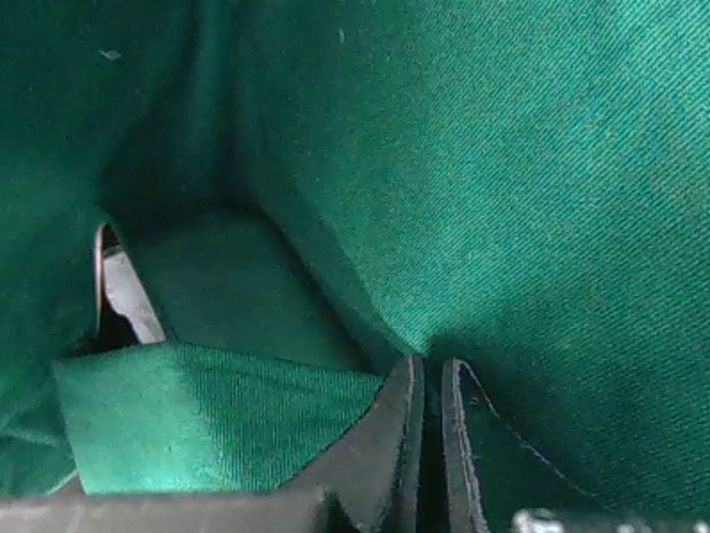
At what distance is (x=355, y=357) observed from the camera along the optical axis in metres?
0.172

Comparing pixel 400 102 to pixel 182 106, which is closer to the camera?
pixel 400 102

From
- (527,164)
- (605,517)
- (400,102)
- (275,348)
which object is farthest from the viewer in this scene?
(275,348)

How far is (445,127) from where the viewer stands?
0.131 metres

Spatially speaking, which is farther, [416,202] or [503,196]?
[416,202]

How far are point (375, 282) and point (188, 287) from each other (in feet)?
0.156

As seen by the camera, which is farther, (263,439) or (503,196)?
(263,439)

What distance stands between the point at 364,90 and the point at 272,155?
0.140ft

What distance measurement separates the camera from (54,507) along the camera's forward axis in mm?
36

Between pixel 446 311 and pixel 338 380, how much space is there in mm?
31

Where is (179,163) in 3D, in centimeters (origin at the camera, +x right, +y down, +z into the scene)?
(-4.5, -2.7, 19.1)

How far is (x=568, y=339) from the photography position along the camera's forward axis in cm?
11.7

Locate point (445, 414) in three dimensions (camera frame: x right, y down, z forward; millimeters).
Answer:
(14, 23, 107)

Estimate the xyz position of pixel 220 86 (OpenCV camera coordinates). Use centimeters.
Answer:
(-3.3, -4.5, 18.4)

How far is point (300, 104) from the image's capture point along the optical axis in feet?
0.560

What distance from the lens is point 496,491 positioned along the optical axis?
0.078 meters

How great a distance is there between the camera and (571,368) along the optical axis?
11.8cm

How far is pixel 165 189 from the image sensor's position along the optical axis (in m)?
0.192

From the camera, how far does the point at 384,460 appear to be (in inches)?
3.51

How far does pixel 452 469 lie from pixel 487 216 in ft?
0.177

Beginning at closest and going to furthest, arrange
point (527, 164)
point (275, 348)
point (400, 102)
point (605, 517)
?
point (605, 517)
point (527, 164)
point (400, 102)
point (275, 348)

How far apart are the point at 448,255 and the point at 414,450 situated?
54mm

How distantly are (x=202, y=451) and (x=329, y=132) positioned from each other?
7.5 cm
